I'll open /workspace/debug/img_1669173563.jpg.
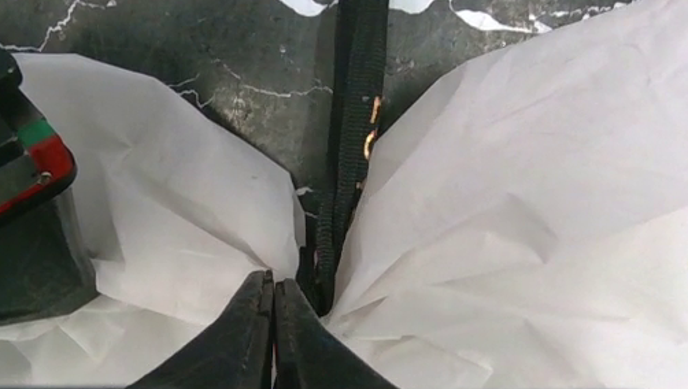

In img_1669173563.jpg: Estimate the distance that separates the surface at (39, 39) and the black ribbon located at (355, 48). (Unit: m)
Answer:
0.093 m.
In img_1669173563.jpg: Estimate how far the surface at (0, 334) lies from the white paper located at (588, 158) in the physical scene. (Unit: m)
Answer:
0.158 m.
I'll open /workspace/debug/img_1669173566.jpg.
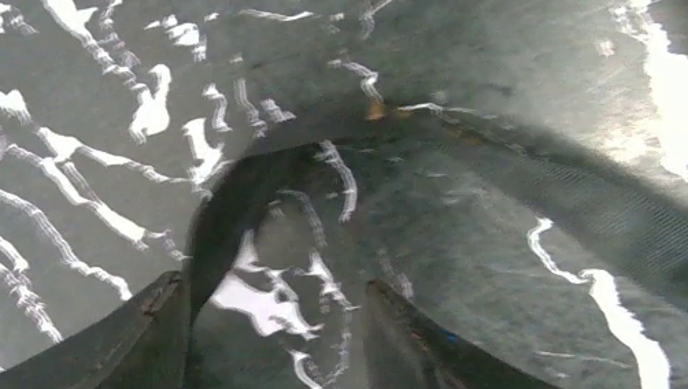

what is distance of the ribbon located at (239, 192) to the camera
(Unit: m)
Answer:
0.174 m.
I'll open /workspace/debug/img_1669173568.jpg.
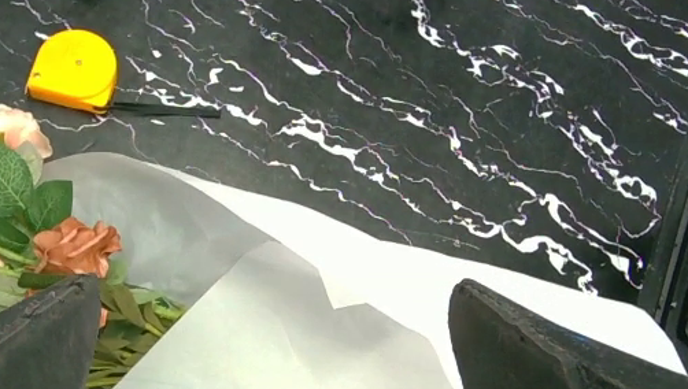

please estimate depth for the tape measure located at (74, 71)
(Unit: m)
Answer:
0.410 m.
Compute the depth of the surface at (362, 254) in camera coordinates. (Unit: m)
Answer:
0.321 m.
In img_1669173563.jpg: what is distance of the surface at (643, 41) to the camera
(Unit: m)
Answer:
0.108 m.
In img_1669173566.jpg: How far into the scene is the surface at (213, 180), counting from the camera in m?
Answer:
0.174 m.
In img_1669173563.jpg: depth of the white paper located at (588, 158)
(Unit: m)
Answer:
0.106 m.
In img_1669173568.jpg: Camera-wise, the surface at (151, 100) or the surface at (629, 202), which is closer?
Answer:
The surface at (151, 100).
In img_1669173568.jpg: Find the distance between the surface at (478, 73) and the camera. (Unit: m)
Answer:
0.553 m.
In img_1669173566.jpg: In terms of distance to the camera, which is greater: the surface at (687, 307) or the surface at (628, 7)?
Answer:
The surface at (687, 307).
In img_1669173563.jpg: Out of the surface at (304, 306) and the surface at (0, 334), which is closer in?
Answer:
The surface at (304, 306).
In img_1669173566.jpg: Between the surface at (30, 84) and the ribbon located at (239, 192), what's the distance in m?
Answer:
0.073 m.
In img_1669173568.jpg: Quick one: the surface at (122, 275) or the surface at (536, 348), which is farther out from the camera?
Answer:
The surface at (122, 275).
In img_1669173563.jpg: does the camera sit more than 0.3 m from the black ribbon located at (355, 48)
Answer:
No.
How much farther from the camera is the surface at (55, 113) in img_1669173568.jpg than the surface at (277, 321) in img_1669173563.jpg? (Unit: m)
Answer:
0.307 m.
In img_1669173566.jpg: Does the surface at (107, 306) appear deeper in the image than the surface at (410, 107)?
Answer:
Yes.
